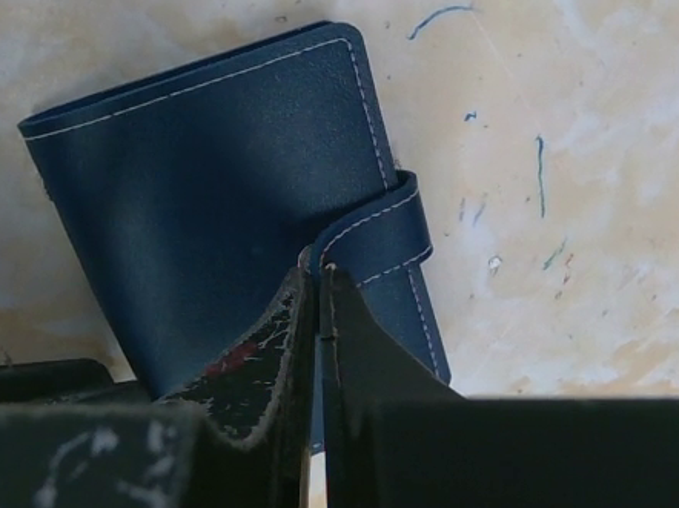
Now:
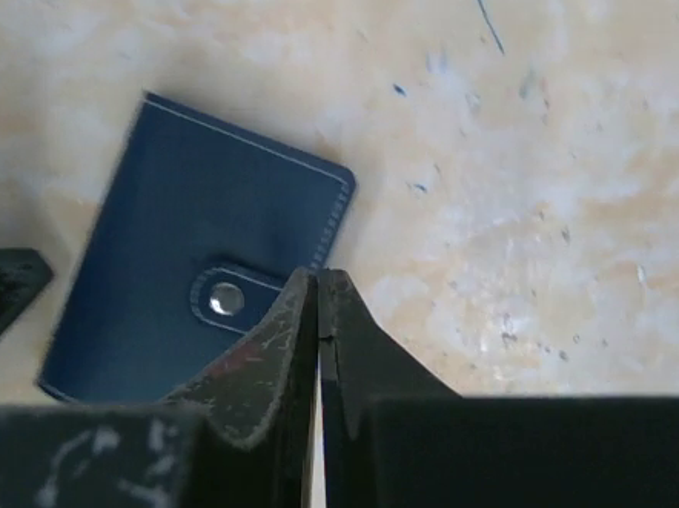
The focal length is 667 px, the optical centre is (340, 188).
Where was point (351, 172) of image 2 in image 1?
hidden
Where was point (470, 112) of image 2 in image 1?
[488, 275]
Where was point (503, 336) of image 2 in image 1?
hidden
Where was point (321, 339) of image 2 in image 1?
on the gripper
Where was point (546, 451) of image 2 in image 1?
on the gripper
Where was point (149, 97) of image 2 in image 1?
moved
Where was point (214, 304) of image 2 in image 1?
hidden
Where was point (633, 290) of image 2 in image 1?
hidden
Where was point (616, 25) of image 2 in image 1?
[661, 210]
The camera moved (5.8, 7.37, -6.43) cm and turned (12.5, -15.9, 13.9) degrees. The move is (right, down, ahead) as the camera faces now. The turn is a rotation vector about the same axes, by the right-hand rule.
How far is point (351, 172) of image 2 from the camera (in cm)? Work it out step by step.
In image 1: hidden, so can't triangulate
Estimated depth: about 22.7 cm
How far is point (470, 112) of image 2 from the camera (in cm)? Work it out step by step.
In image 1: (488, 275)
Lens distortion: small
Without the rotation = (488, 275) rotated by (-12.5, 15.9, -13.9) degrees = (754, 378)
Parallax in x = 754 - 470 = 284 px
Pixels from centre = 754 - 340 = 414 px
Depth = (focal length * move right - pixels from centre * move ahead) / parallax = (667 * 5.8 - 414 * (-6.43)) / 284 = (3868.6 - (-2662.02)) / 284 = 6530.62 / 284 = 23.0 cm
